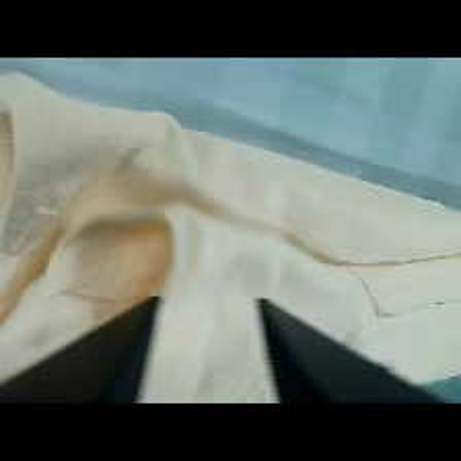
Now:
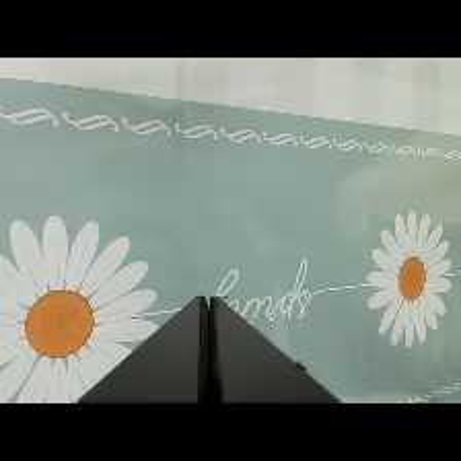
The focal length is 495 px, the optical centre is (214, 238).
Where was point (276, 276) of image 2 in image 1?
out of view
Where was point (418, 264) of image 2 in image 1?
out of view
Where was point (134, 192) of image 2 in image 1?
out of view
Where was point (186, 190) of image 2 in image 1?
out of view
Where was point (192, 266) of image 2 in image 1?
out of view
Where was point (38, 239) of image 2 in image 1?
out of view
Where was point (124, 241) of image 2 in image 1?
out of view
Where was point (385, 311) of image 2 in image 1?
out of view
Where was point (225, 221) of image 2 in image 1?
out of view
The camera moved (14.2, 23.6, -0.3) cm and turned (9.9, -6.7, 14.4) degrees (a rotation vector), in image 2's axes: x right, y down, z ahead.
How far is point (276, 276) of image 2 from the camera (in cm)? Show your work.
Match in image 1: out of view, so can't triangulate
Estimated depth ≈ 36.0 cm
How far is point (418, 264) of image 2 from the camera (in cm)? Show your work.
Match in image 1: out of view, so can't triangulate
Estimated depth ≈ 44.9 cm
